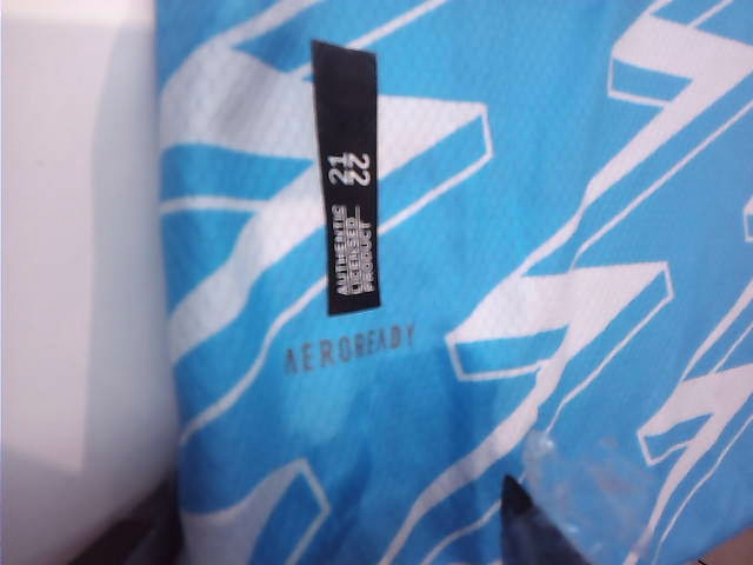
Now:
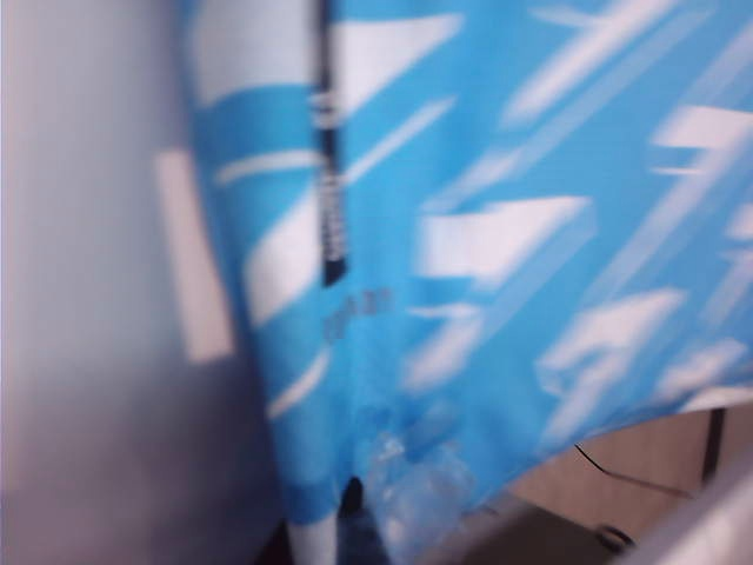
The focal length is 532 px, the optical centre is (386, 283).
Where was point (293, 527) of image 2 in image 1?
on the gripper
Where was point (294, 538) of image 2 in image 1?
on the gripper
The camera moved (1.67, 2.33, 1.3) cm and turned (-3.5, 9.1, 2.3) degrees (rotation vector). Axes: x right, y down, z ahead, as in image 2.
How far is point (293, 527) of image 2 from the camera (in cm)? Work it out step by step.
Same point in image 1: it moves with the camera, so can't triangulate
Depth ≈ 8.2 cm
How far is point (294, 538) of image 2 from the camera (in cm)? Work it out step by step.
Same point in image 1: it moves with the camera, so can't triangulate
Depth ≈ 8.0 cm
